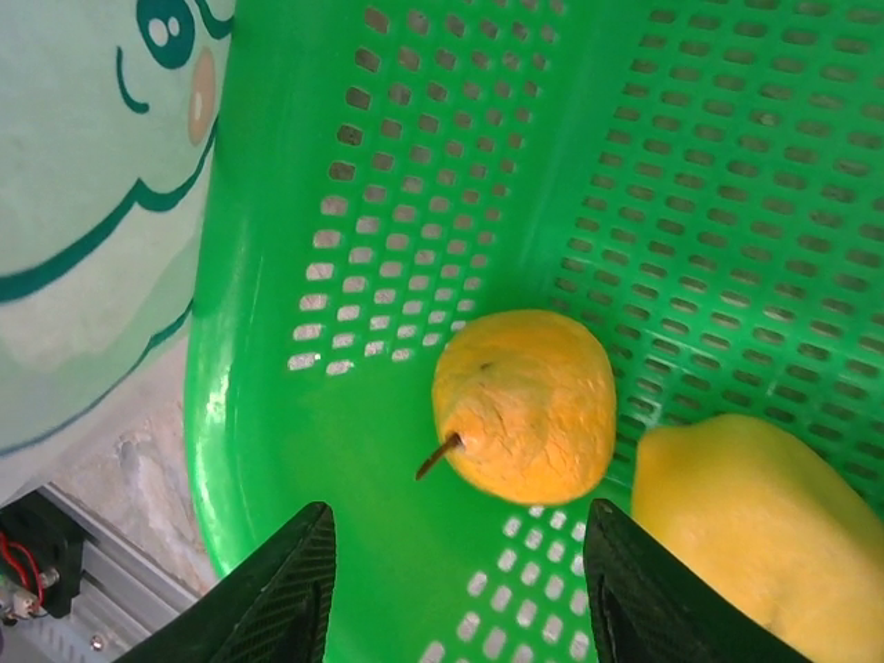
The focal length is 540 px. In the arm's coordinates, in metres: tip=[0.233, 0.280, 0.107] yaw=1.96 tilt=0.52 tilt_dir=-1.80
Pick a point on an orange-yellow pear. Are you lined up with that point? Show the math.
Orange-yellow pear: pixel (525, 405)
Going straight down, the gripper lands at: (532, 448)
Error right in the picture ≈ -0.003 m
Error up in the picture ≈ 0.010 m
Picture right, in the arm's axes = (cos(yaw), sin(yaw)) = (cos(1.96), sin(1.96)) = (-0.379, 0.925)
Picture up, in the arm's axes = (-sin(yaw), cos(yaw)) = (-0.925, -0.379)
Move = error right * picture right + error up * picture up = -0.003 * (-0.379, 0.925) + 0.010 * (-0.925, -0.379) = (-0.008, -0.007) m
Target = tip + move = (0.233, 0.280) + (-0.008, -0.007) = (0.225, 0.273) m
Distance to move = sqrt((-0.008)^2 + (-0.007)^2) = 0.011 m
Lined up (within 0.02 m)? 0.011 < 0.02, so yes
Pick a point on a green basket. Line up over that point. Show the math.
Green basket: pixel (691, 180)
Going straight down, the gripper lands at: (532, 448)
Error right in the picture ≈ 0.031 m
Error up in the picture ≈ 0.067 m
Picture right, in the arm's axes = (cos(yaw), sin(yaw)) = (cos(1.96), sin(1.96)) = (-0.379, 0.925)
Picture up, in the arm's axes = (-sin(yaw), cos(yaw)) = (-0.925, -0.379)
Move = error right * picture right + error up * picture up = 0.031 * (-0.379, 0.925) + 0.067 * (-0.925, -0.379) = (-0.074, 0.003) m
Target = tip + move = (0.233, 0.280) + (-0.074, 0.003) = (0.159, 0.283) m
Distance to move = sqrt((-0.074)^2 + 0.003^2) = 0.074 m
Lined up already (within 0.02 m)? 0.074 >= 0.02, so no
